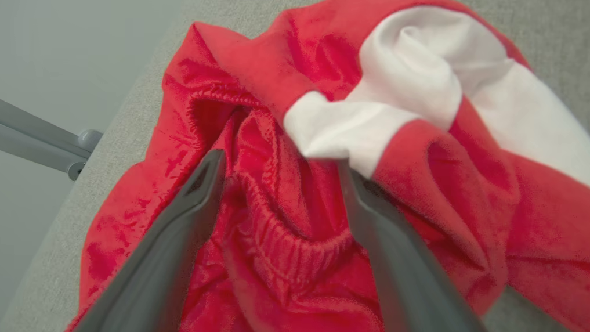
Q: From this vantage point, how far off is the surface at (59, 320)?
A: 171 millimetres
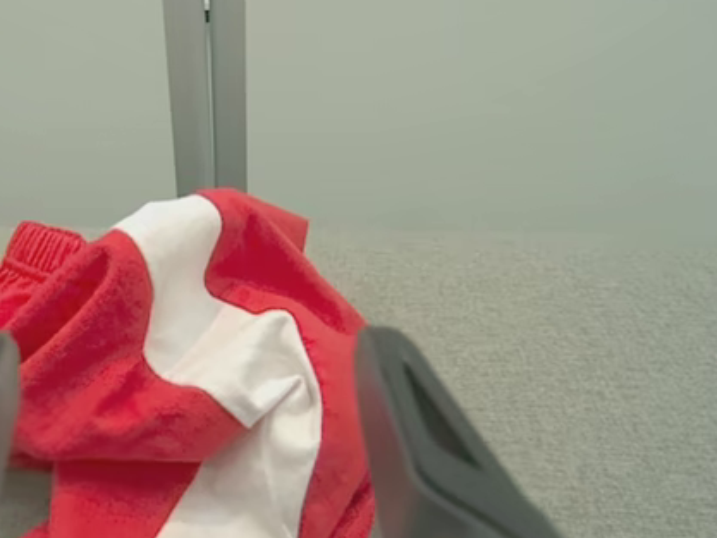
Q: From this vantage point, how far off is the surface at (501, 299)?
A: 427 millimetres
